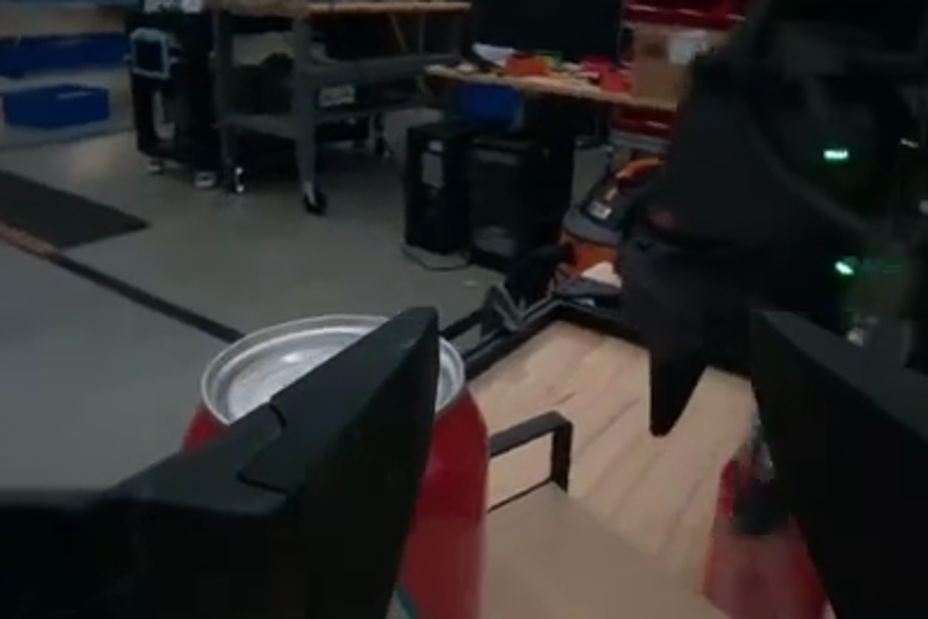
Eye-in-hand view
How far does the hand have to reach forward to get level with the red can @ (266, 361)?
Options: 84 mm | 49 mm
49 mm
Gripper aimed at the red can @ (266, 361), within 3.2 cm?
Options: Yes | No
No
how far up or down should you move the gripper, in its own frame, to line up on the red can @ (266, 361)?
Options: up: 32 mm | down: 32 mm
down: 32 mm
